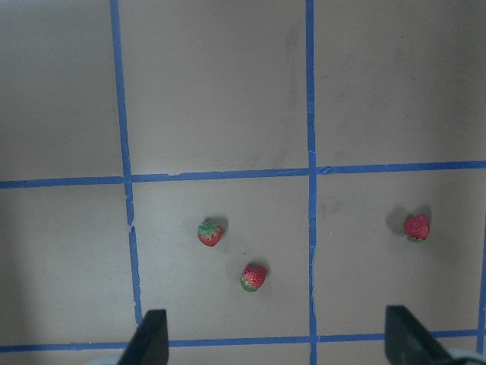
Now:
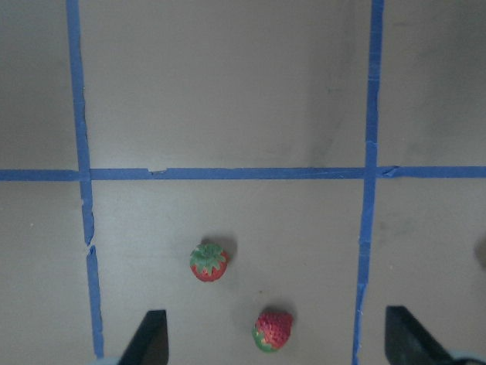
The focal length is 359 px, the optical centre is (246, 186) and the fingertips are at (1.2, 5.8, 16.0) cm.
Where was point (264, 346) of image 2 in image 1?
[248, 289]
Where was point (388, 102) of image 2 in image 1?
[320, 125]
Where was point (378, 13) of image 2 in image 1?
[310, 71]
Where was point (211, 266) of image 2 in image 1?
[211, 233]
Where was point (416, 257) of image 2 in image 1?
[347, 227]
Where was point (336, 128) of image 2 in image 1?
[288, 143]
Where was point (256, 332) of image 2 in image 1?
[242, 278]
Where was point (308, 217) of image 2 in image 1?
[274, 202]
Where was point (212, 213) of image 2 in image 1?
[210, 201]
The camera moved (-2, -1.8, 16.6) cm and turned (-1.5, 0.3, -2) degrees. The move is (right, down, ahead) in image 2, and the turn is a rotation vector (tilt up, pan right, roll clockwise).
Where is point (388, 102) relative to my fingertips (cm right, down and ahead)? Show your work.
In image 1: (320, 125)
Lens distortion: small
With the camera's turn undone = (320, 125) rotated by (1.5, -0.3, 2) degrees = (321, 118)
Disparity in x = 321 − 388 = -67 px
Pixels from centre = 321 − 246 = 75 px
Depth = (focal length × move right − pixels from centre × move ahead) ÷ disparity = (359 × (-2) − 75 × 16.6) ÷ (-67) = (-718 − 1245) ÷ (-67) = -1963 ÷ (-67) = 29.3 cm
Right of the camera = (x − centre x) × depth ÷ focal length = (388 − 246) × 29.3 ÷ 359 = 11.6 cm
Down from the camera = (y − centre y) × depth ÷ focal length = (102 − 186) × 29.3 ÷ 359 = -6.9 cm
Offset = (right, down, depth) − fingertips = (11.6, -6.9, 29.3) − (1.2, 5.8, 16.0) = (10.4, -12.7, 13.3) cm
If I closed now, would that point be between the fingertips? no
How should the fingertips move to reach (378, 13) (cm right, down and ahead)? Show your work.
In image 1: (310, 71)
Lens distortion: small
With the camera's turn undone = (310, 71) rotated by (1.5, -0.3, 2) degrees = (313, 63)
Disparity in x = 313 − 378 = -65 px
Pixels from centre = 313 − 246 = 67 px
Depth = (focal length × move right − pixels from centre × move ahead) ÷ disparity = (359 × (-2) − 67 × 16.6) ÷ (-65) = (-718 − 1112.2) ÷ (-65) = -1830.2 ÷ (-65) = 28.2 cm
Right of the camera = (x − centre x) × depth ÷ focal length = (378 − 246) × 28.2 ÷ 359 = 10.4 cm
Down from the camera = (y − centre y) × depth ÷ focal length = (13 − 186) × 28.2 ÷ 359 = -13.6 cm
Offset = (right, down, depth) − fingertips = (10.4, -13.6, 28.2) − (1.2, 5.8, 16.0) = (9.2, -19.4, 12.2) cm
If I closed now, would that point be between the fingertips? no
